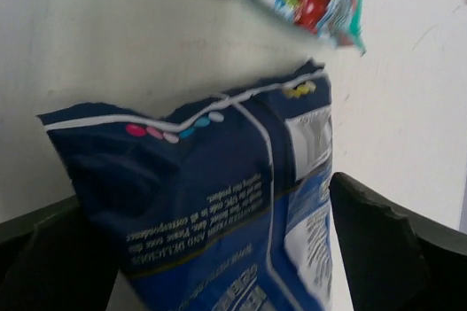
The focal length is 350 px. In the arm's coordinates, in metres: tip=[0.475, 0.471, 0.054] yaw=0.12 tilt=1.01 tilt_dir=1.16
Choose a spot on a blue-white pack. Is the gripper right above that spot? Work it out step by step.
Blue-white pack: at (206, 196)
Spot straight below the gripper: (232, 180)
Offset right in the picture ≈ -0.033 m
Offset up in the picture ≈ 0.004 m
Picture right, in the arm's axes = (cos(yaw), sin(yaw)) = (cos(0.12), sin(0.12)) = (0.993, 0.120)
Picture up, in the arm's axes = (-sin(yaw), cos(yaw)) = (-0.120, 0.993)
Move = offset right × picture right + offset up × picture up = -0.033 × (0.993, 0.120) + 0.004 × (-0.120, 0.993) = (-0.033, 0.000) m
Target = tip + move = (0.475, 0.471) + (-0.033, 0.000) = (0.442, 0.471) m
Length of the move = √((-0.033)² + 0.000²) = 0.033 m
Lined up (within 0.02 m)? 0.033 ≥ 0.02, so no
